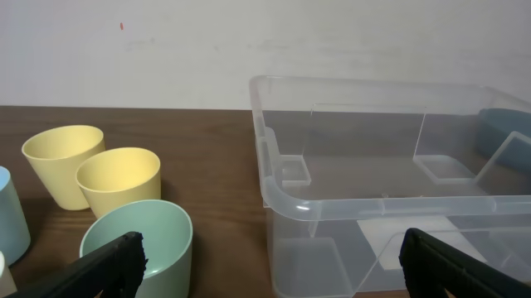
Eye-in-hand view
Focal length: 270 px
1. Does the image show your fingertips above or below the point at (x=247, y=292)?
above
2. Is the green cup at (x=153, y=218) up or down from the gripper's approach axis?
down
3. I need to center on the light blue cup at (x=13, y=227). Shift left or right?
left
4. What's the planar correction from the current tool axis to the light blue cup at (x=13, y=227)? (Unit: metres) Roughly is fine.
left by 0.23m, then down by 0.10m
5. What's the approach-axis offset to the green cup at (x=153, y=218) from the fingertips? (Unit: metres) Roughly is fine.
0.12m
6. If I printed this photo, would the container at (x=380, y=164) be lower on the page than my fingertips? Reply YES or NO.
NO
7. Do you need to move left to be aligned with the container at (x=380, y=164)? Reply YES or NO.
NO
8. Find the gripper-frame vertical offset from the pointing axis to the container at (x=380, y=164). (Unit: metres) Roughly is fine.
down by 0.14m
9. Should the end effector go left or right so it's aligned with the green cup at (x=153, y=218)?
left
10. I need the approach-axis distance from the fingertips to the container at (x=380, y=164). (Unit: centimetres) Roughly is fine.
32cm
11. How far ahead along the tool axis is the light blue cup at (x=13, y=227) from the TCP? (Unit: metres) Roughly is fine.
0.12m
